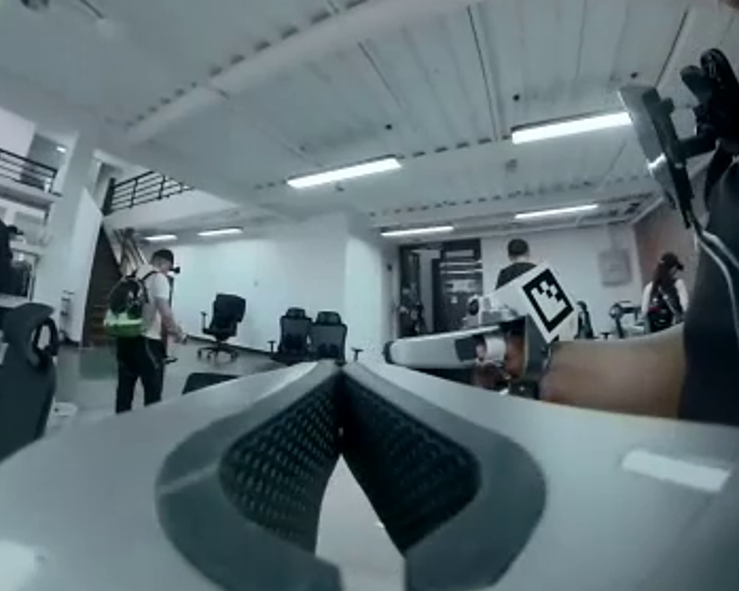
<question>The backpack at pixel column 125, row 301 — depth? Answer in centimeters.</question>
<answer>About 192.5 cm.</answer>
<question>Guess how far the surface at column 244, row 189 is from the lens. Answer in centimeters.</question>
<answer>About 403.4 cm.</answer>
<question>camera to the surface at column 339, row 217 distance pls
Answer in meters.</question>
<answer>About 4.596 m.</answer>
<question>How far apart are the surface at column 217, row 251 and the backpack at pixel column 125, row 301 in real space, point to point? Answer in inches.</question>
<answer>About 134.2 in.</answer>
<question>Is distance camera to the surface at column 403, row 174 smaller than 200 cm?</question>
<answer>No.</answer>
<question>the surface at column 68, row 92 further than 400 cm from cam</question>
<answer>No.</answer>
